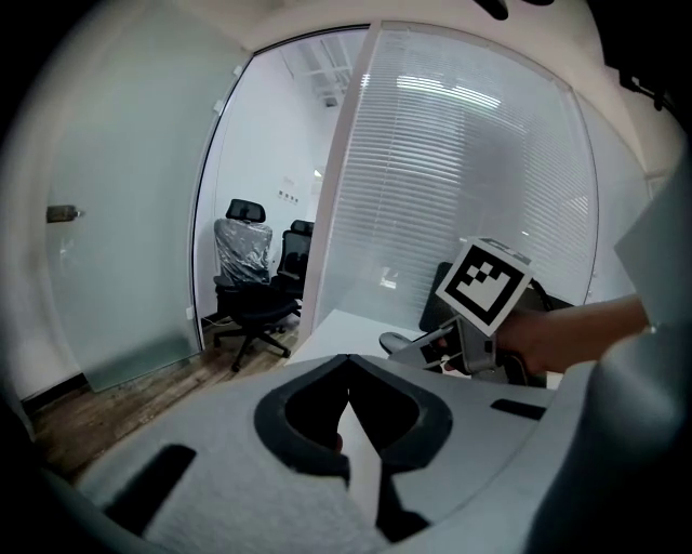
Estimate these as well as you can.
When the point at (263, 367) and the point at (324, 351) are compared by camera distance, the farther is the point at (263, 367).
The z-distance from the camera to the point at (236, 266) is 112.6 cm.
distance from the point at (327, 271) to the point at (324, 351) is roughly 31.5 cm
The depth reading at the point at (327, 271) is 60.4 cm.
